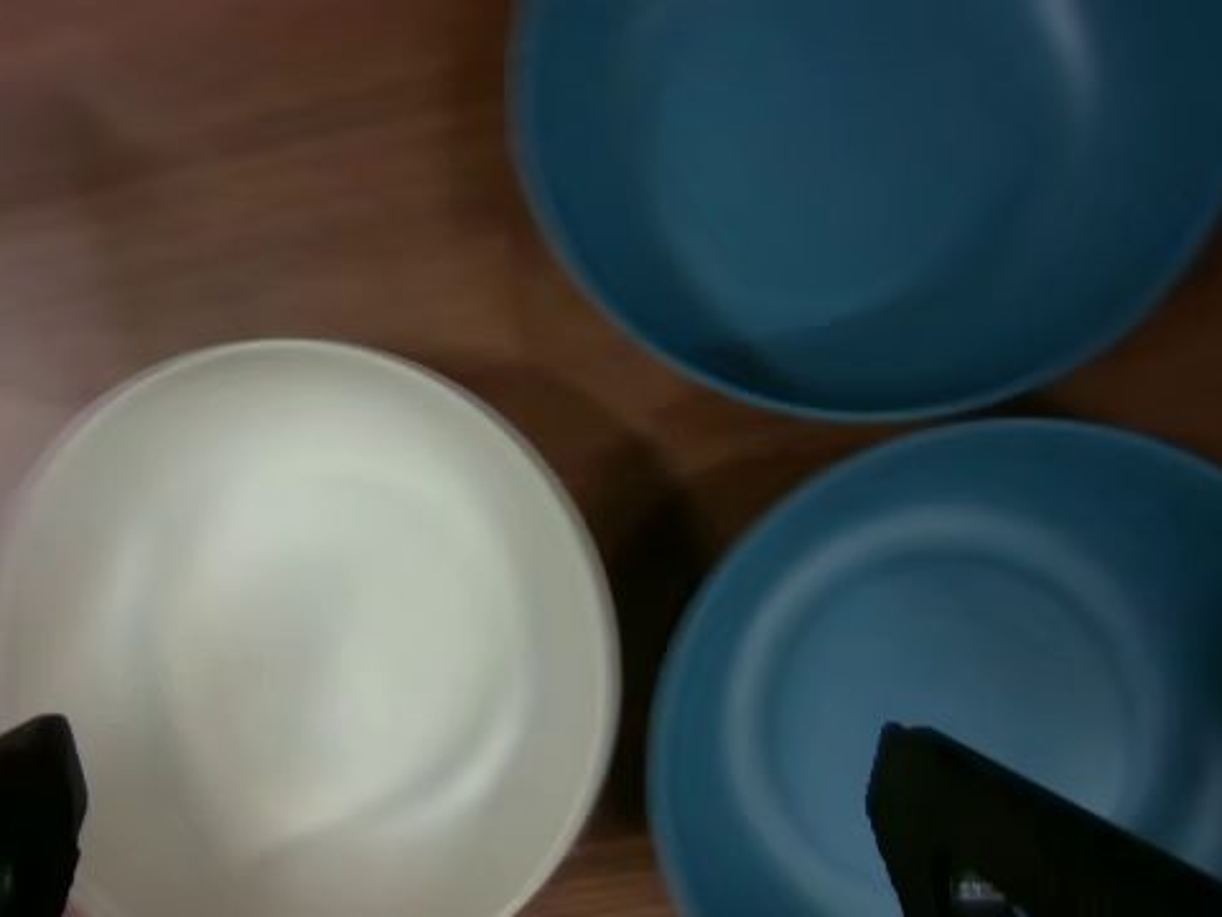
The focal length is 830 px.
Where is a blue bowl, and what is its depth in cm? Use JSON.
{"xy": [879, 194], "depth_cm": 28.5}
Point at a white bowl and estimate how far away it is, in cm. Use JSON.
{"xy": [296, 602], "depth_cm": 30.9}
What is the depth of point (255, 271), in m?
0.315
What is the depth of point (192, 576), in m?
0.315
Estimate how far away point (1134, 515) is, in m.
0.261
